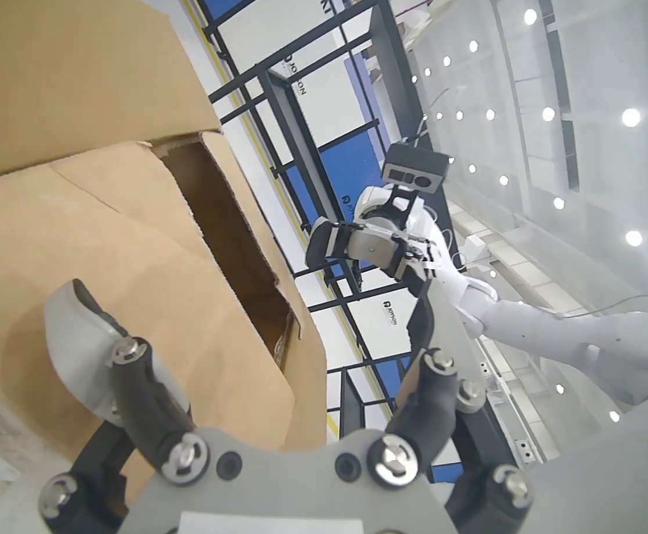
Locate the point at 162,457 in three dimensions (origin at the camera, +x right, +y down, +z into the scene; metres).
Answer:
(-0.037, 0.044, 0.058)

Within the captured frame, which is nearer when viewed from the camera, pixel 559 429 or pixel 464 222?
pixel 559 429

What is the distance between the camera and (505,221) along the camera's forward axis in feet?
17.76

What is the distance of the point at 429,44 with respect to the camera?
478.6cm

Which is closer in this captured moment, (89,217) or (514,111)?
(89,217)

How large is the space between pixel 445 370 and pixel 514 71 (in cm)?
593.4

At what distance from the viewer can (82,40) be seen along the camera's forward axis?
13.9 cm

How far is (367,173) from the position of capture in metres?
2.95

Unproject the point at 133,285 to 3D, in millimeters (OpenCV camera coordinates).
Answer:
(-96, 9, 130)

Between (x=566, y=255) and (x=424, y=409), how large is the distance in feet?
19.72

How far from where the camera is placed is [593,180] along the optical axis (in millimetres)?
4096

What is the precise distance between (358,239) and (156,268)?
0.25 meters

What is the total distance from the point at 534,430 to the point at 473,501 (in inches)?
233.90

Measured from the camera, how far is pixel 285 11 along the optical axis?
92.31 inches

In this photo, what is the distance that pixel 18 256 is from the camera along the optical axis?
0.286 feet

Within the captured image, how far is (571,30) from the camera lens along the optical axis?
142.15 inches

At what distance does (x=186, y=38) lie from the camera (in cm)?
204.3

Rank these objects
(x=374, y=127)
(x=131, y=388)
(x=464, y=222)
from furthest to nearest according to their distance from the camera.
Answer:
(x=464, y=222)
(x=374, y=127)
(x=131, y=388)

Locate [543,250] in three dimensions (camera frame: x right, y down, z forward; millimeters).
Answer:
(3651, -277, 4917)

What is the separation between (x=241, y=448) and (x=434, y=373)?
0.05m

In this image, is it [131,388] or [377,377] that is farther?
[377,377]

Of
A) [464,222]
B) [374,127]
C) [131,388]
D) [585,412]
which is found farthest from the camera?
[464,222]

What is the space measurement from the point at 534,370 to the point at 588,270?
1783 mm
